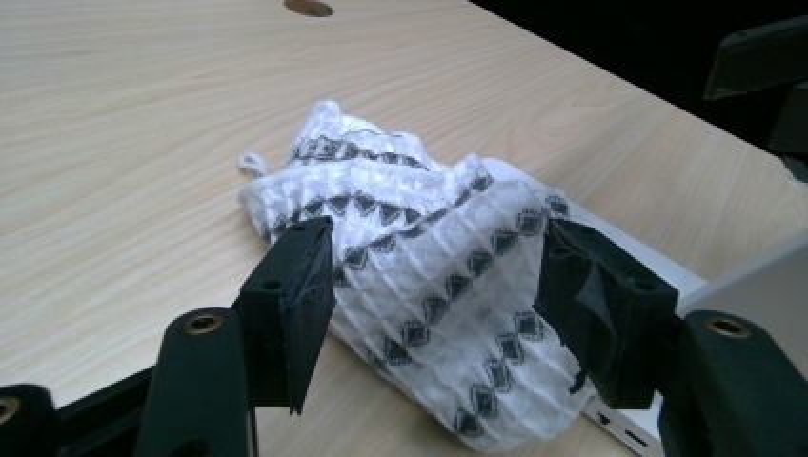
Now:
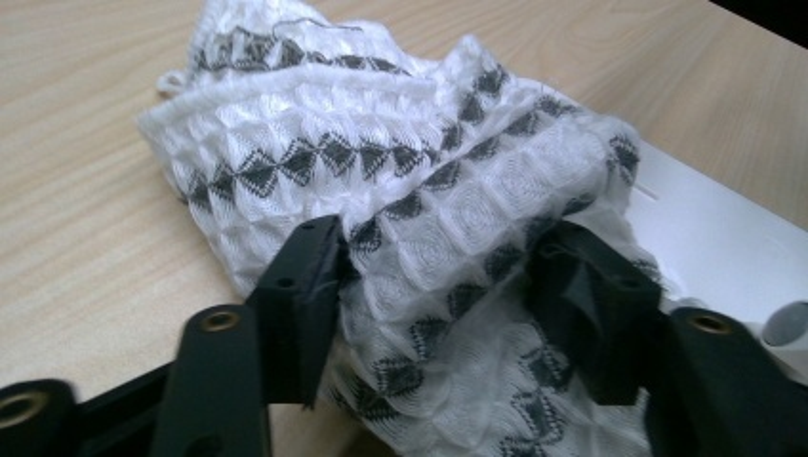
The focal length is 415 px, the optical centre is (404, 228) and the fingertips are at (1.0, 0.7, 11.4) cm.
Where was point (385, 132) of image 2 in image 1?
[401, 199]
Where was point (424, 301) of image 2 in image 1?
[405, 306]
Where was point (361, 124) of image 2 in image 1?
[385, 192]
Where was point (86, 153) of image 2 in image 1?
[188, 201]
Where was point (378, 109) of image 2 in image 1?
[399, 186]
